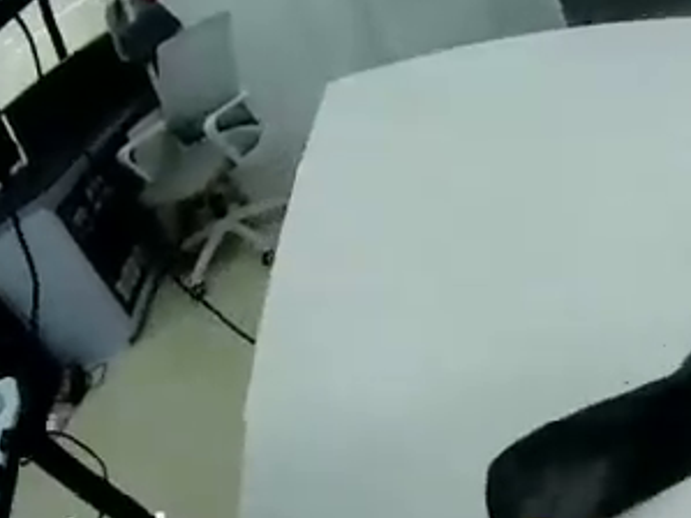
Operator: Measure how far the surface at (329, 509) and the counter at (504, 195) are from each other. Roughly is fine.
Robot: 32cm
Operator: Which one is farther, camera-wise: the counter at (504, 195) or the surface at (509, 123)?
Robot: the surface at (509, 123)
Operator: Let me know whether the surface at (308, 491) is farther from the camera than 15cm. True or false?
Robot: true
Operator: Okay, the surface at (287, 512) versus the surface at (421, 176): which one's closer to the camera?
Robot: the surface at (287, 512)
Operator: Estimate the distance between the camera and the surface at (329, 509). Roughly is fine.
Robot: 26cm
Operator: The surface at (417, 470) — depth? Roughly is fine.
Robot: 26cm
